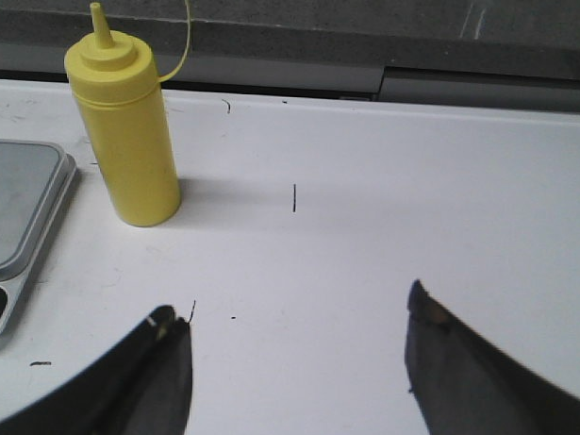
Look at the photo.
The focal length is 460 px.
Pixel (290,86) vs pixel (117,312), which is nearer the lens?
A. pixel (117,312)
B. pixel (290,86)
A
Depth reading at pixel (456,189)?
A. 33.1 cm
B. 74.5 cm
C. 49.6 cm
C
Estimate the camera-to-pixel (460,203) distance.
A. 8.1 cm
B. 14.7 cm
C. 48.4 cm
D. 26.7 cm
C
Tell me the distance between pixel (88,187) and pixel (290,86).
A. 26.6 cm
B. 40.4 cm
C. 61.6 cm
A
